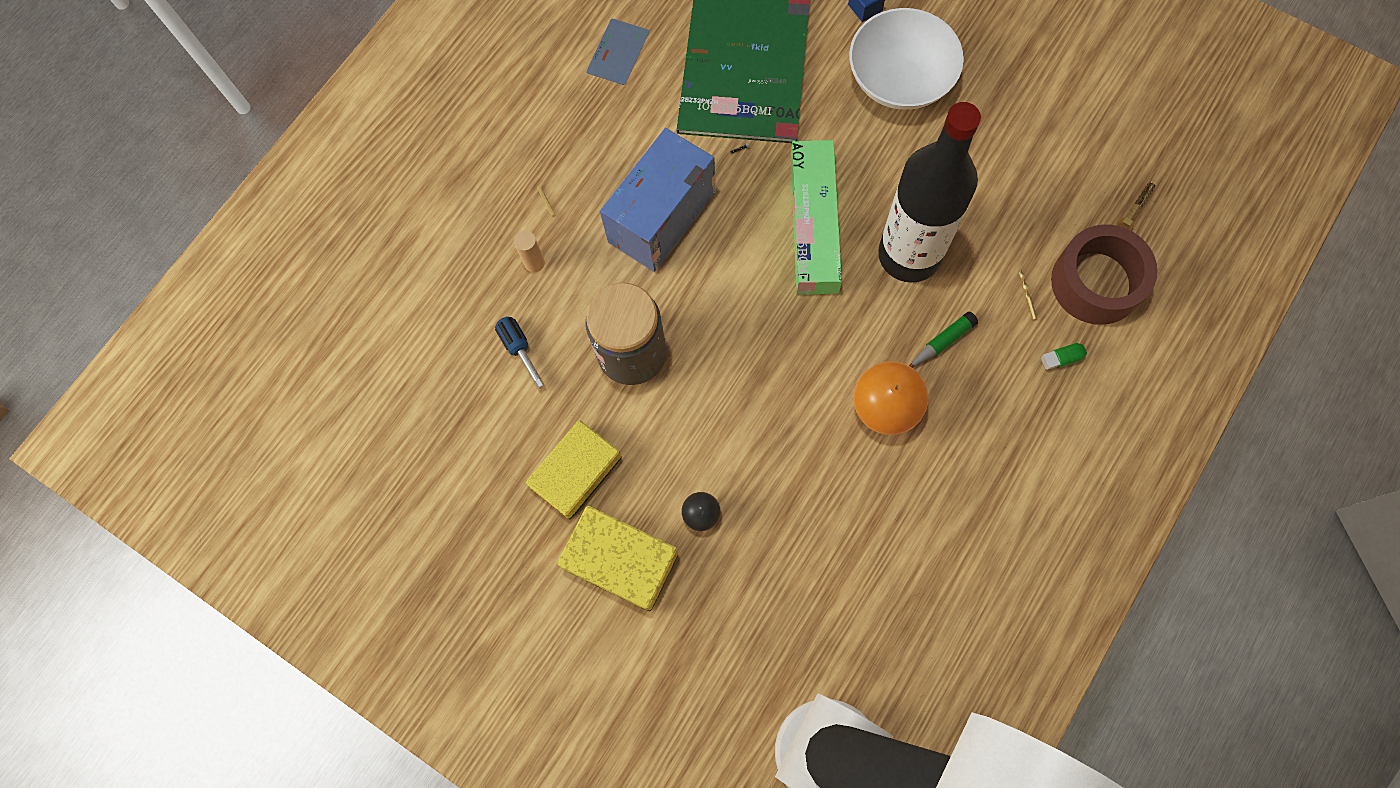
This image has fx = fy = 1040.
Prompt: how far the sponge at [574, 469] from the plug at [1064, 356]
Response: 56.5 centimeters

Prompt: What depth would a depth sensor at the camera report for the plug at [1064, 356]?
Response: 118.2 centimeters

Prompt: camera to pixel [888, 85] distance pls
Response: 130.3 centimeters

